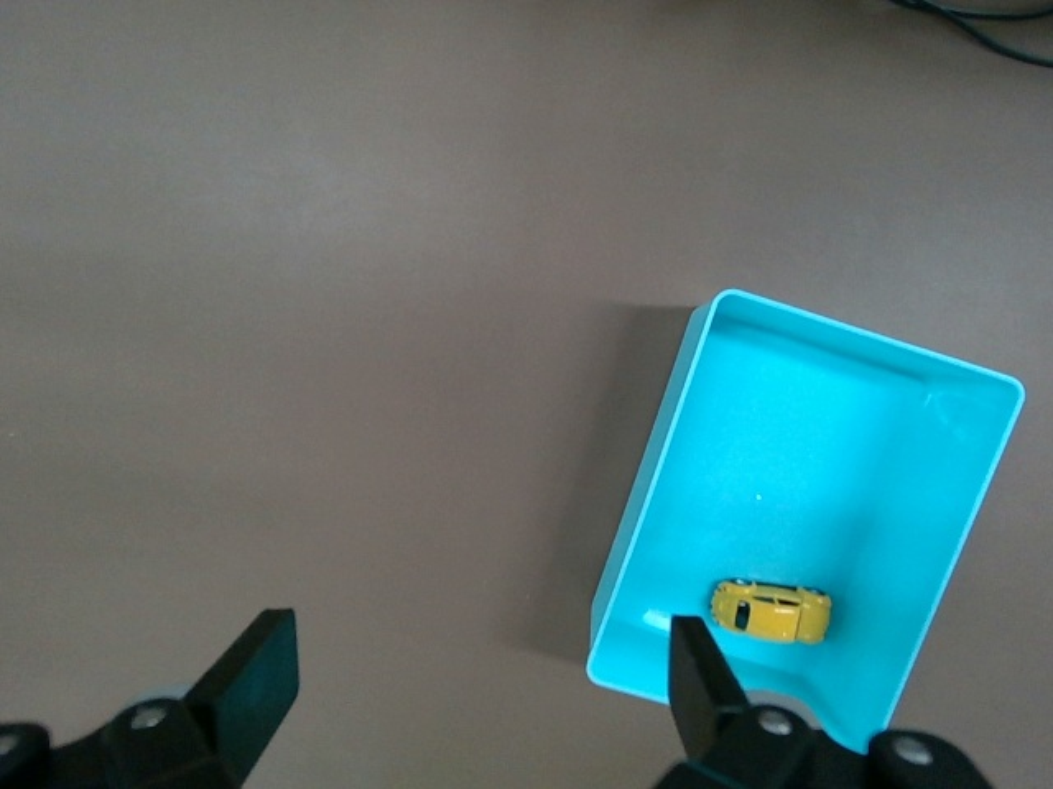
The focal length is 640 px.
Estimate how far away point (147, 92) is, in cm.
54.8
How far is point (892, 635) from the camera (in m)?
0.50
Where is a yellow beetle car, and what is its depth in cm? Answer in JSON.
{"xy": [774, 612], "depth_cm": 54.9}
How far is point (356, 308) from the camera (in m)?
0.56
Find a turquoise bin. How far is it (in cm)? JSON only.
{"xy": [825, 452], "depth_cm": 56.6}
